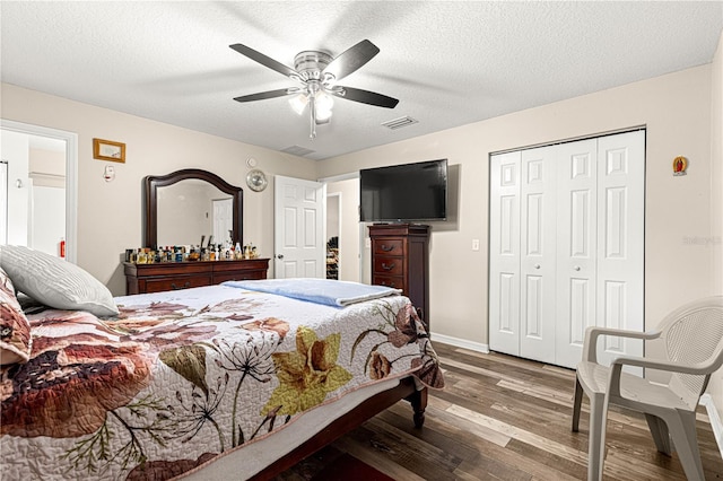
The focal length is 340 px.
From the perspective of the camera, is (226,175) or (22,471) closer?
(22,471)

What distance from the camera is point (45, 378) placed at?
877 millimetres

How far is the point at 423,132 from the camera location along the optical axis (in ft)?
13.1

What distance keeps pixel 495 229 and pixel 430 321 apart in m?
1.30

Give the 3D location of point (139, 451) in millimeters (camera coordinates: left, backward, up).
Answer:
(632, -980, -600)

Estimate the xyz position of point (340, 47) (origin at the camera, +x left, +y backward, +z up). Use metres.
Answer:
(0.13, -2.19, 1.23)

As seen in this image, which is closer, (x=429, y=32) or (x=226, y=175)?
(x=429, y=32)

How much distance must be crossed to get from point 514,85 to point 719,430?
2608 millimetres

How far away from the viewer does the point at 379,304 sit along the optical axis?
1954 millimetres

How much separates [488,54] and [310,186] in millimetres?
3242

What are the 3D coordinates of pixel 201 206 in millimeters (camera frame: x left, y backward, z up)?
(1872, -4031, 403)

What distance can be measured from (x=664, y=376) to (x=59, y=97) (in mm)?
5432

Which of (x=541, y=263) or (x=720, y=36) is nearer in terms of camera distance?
(x=720, y=36)

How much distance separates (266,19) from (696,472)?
9.82 ft

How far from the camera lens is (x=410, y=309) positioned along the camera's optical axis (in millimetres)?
2115

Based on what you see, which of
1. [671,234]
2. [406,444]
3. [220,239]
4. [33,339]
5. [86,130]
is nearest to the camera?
[33,339]

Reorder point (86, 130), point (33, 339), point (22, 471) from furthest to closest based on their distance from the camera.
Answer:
point (86, 130) > point (33, 339) > point (22, 471)

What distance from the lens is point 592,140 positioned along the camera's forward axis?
2967mm

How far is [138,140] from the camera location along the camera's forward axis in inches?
138

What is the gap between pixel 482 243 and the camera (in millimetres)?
3625

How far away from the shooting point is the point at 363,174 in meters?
4.46

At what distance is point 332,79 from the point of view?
7.39 feet

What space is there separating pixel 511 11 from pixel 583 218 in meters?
1.92
